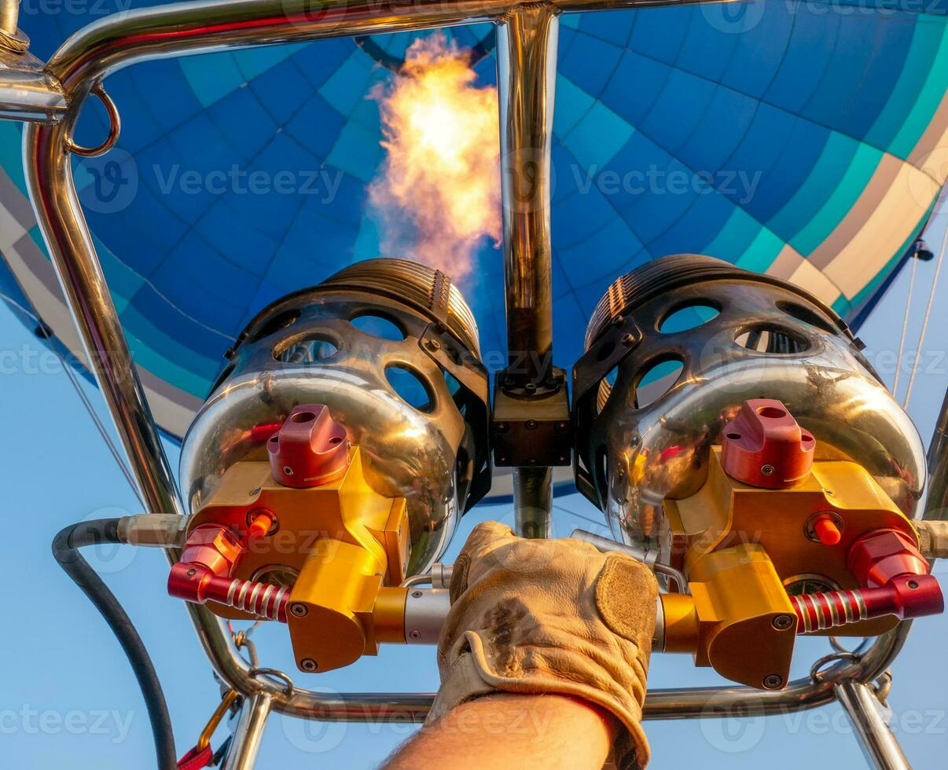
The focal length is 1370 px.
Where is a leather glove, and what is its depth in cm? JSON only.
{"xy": [550, 628], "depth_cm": 74.0}
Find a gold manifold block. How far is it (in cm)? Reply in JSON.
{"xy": [765, 562], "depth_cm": 83.9}
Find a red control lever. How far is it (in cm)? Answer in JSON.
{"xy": [869, 603], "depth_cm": 81.4}
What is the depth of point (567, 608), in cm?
75.6
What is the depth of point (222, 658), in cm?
119.7
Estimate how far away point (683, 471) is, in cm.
91.9
